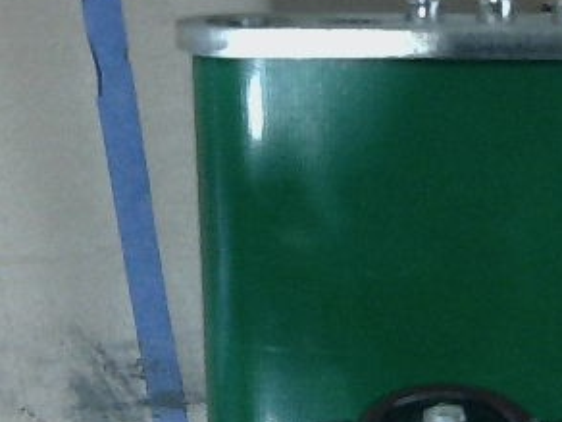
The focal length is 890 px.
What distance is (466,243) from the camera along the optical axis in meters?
0.180

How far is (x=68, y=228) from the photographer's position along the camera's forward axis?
0.257m

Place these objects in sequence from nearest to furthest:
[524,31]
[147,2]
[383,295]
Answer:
[524,31], [383,295], [147,2]

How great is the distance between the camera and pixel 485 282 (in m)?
0.183

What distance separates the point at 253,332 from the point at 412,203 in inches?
1.69

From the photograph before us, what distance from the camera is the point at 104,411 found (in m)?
0.274

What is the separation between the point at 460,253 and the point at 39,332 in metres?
0.139

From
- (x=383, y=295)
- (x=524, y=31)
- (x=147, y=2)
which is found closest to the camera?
(x=524, y=31)

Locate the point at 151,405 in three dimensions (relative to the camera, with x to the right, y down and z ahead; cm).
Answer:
(-3.8, 5.7, 27.2)

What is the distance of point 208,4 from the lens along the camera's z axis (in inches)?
9.26

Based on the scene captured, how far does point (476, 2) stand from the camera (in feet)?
0.753

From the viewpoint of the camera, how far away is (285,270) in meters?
0.184

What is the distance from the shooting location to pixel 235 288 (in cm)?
18.6

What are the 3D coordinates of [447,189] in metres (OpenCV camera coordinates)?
(0.033, -0.004, 0.177)

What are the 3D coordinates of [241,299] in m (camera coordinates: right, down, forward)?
(-0.008, 0.018, 0.187)

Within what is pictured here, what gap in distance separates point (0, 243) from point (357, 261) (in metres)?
0.121

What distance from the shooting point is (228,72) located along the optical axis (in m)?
0.172

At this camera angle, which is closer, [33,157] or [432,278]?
[432,278]

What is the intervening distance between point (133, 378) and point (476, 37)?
155mm

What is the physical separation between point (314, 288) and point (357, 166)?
27 millimetres

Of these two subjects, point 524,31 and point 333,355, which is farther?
point 333,355

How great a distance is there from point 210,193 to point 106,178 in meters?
0.077

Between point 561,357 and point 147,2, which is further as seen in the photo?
point 147,2
